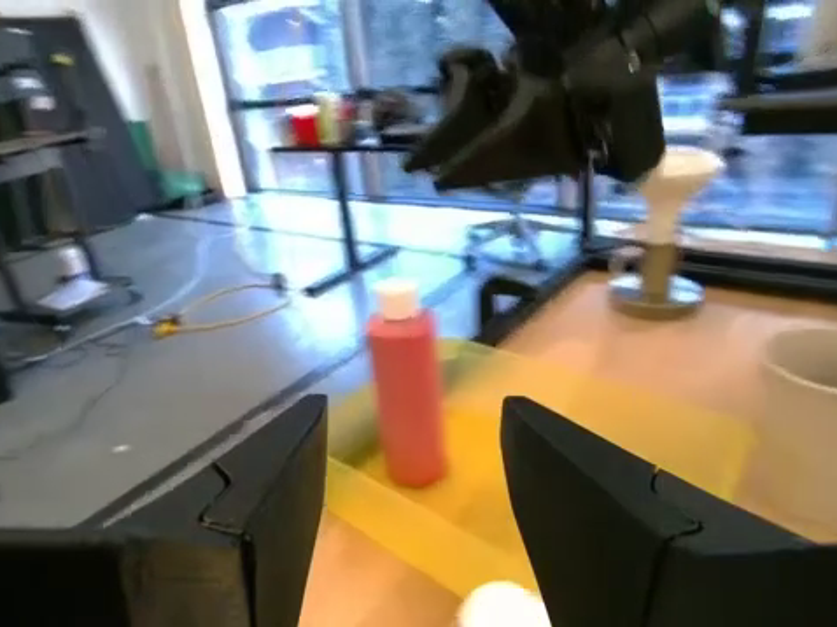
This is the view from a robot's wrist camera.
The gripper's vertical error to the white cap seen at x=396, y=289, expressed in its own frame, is 5.7 centimeters down.
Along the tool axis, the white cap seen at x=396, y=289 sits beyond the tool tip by 27.6 centimeters.
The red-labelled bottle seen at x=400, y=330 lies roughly 27.8 centimeters from the fingertips.
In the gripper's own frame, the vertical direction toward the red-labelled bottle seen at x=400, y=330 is down.
